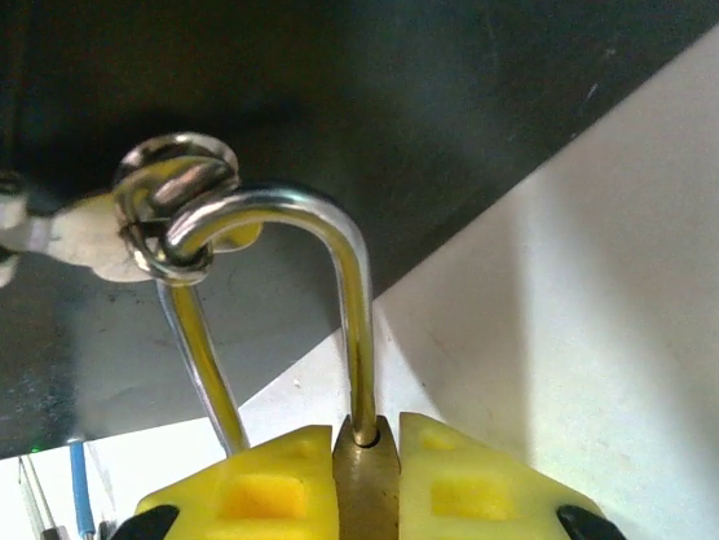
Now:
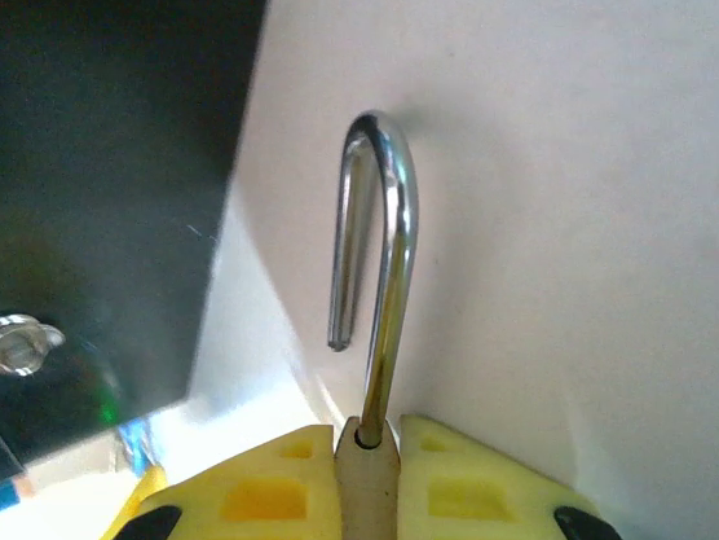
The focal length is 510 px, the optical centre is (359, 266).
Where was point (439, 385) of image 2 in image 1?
moved
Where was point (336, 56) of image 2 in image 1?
out of view
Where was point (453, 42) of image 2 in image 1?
out of view
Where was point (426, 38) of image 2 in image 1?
out of view
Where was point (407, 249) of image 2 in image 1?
moved
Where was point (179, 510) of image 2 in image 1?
on the gripper
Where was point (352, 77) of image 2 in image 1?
out of view
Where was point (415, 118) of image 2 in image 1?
out of view
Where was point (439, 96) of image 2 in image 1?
out of view
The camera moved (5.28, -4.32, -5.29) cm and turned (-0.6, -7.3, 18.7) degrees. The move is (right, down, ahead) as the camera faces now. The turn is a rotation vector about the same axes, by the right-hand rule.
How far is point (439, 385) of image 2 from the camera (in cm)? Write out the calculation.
Same point in image 1: it moved, so can't triangulate
Estimated depth ~ 8.3 cm
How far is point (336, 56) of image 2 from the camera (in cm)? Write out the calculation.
Same point in image 1: out of view, so can't triangulate
Estimated depth ~ 8.1 cm
